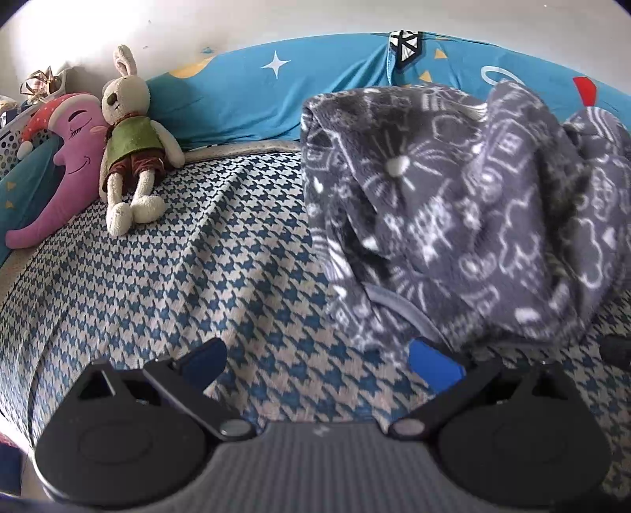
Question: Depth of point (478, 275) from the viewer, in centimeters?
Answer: Around 12.2cm.

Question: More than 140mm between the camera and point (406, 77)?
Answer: yep

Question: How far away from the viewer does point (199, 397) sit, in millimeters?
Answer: Estimated at 68mm.

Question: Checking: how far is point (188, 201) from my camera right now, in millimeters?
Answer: The camera is 359mm from point (188, 201).

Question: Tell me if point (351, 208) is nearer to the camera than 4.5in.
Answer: nope

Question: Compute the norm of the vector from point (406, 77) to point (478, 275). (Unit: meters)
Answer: They're about 0.350m apart.

